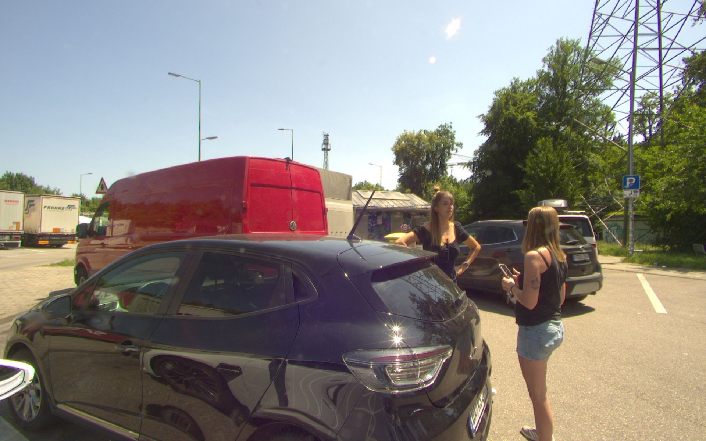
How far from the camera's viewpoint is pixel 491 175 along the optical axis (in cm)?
5327

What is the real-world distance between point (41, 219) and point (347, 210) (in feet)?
95.0

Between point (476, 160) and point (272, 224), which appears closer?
point (272, 224)

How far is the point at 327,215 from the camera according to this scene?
632cm

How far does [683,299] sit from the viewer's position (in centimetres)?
771

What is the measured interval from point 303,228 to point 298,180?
736 millimetres

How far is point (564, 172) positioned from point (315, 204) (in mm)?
31011

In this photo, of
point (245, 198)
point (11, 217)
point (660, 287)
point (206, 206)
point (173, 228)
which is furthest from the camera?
point (11, 217)

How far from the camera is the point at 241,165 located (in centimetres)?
506

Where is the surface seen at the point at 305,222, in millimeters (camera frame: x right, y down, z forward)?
(-765, -68, 5775)

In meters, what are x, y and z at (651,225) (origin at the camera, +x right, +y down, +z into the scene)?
(23.25, -0.12, 28.18)

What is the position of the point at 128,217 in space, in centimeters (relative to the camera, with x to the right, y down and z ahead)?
(-425, -17, 684)

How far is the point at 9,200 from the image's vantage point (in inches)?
978

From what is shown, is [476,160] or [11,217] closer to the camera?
[11,217]

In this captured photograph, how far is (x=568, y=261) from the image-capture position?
223cm

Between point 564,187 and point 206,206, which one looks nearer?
point 206,206

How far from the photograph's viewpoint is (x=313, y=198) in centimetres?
600

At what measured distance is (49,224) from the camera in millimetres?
27534

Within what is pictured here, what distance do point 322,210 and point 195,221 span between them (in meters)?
2.00

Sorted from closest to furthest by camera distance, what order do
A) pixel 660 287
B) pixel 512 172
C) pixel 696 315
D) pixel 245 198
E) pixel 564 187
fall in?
pixel 245 198 → pixel 696 315 → pixel 660 287 → pixel 564 187 → pixel 512 172

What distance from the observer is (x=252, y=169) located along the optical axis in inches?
198

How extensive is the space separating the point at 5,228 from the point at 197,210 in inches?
1136

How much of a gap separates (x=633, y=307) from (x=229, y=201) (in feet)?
24.9
